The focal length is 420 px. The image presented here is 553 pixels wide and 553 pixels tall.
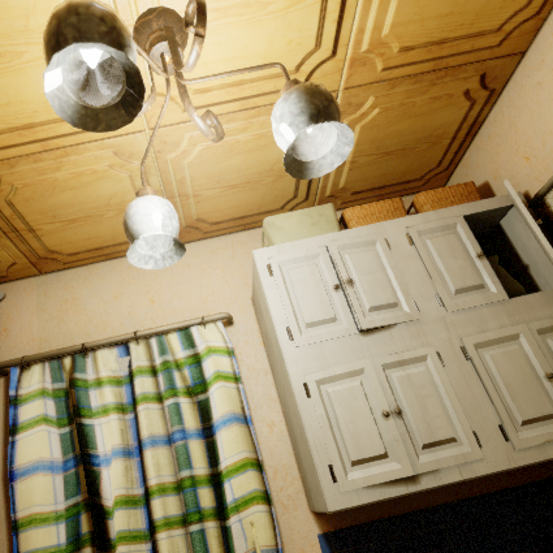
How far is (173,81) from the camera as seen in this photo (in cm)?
163

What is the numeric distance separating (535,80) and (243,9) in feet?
4.36

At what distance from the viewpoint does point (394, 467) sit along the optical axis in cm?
147

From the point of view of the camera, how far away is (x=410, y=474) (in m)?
1.46

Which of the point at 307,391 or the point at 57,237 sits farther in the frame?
the point at 57,237

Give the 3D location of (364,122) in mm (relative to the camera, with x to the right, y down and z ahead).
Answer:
(397, -707, 2127)

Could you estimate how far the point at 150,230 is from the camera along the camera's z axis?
1.37 metres

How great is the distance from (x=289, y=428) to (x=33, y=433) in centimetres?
124

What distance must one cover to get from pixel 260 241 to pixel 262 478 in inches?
52.5

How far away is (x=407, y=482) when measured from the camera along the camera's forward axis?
1477 millimetres

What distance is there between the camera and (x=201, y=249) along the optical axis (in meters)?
2.48

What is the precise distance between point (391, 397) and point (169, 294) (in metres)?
1.31

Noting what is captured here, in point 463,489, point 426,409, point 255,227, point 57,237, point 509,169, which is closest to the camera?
point 426,409

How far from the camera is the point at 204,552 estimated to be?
64.1 inches

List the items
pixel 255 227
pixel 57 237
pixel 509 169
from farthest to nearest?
pixel 255 227
pixel 509 169
pixel 57 237

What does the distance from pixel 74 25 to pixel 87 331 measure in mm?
1687

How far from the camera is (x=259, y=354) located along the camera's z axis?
2.17 m

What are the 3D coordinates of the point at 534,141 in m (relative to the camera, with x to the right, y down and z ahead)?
(1.13, -0.58, 2.11)

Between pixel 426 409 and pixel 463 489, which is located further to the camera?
pixel 463 489

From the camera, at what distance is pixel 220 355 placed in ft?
6.67

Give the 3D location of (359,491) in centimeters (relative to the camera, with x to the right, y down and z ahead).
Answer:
(29, 77, 145)

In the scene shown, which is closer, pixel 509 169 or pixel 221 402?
pixel 221 402

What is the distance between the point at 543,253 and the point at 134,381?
6.47 feet
